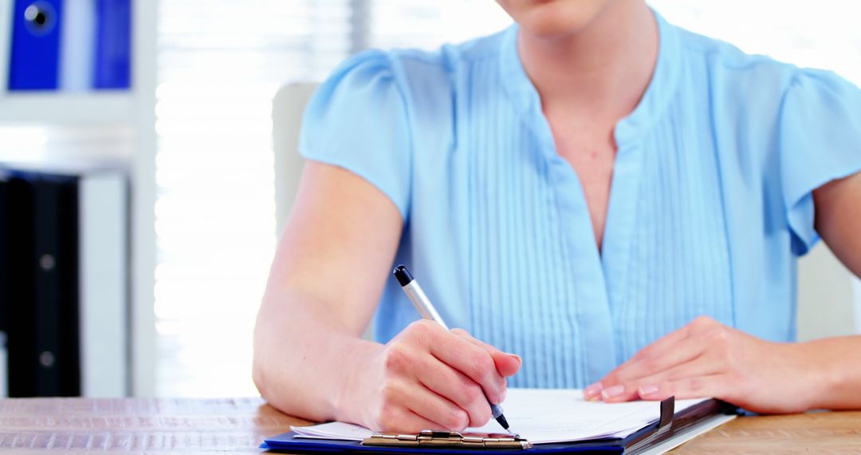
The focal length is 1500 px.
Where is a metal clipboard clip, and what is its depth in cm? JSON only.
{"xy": [450, 441], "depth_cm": 101.8}
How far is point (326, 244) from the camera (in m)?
1.432
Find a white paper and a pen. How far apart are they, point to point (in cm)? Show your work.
White paper: at (540, 416), depth: about 110.9 cm
Pen: at (433, 316), depth: about 111.4 cm
Difference in the image plane: about 10.8 cm
Depth difference = 111.4 - 110.9 = 0.5 cm
Distance = sqrt(difference in the image plane^2 + depth difference^2) = sqrt(10.8^2 + 0.5^2) = 10.8 cm
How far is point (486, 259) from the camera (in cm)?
153.7
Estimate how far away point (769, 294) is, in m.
1.566
